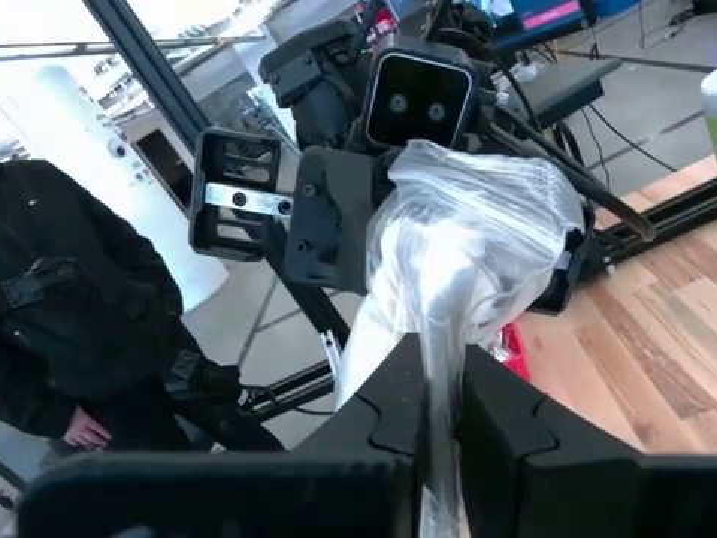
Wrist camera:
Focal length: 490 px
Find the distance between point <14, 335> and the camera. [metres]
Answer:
Roughly 1.22 m
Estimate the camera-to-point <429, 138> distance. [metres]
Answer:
Roughly 0.23 m
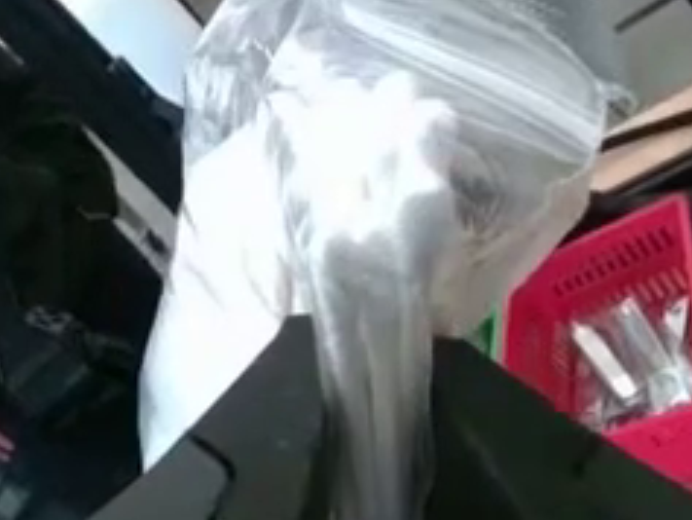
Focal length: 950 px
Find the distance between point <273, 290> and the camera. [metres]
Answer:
Roughly 0.12 m
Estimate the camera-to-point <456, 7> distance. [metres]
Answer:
Roughly 0.13 m
